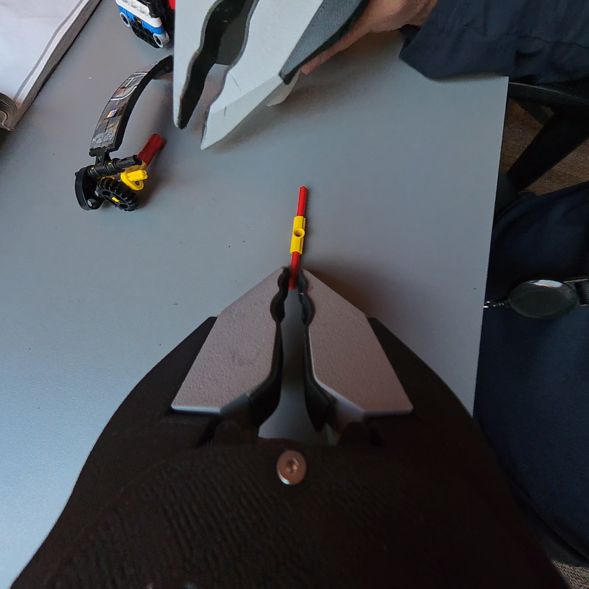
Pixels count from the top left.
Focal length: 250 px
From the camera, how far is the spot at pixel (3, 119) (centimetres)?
16.0 centimetres.
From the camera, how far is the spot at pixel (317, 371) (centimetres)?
7.4 centimetres.
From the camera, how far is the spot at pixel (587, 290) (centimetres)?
15.2 centimetres.
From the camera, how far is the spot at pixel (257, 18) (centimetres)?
11.8 centimetres.
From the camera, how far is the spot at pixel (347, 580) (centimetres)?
3.7 centimetres.
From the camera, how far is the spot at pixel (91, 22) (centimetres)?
19.2 centimetres.
